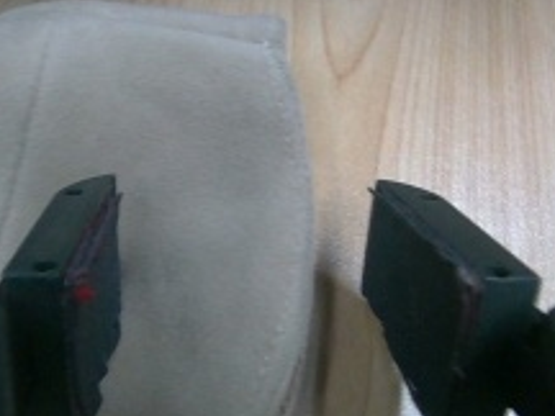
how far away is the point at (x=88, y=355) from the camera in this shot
71 millimetres
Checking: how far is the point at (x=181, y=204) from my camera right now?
99 millimetres
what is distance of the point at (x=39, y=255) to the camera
66 millimetres
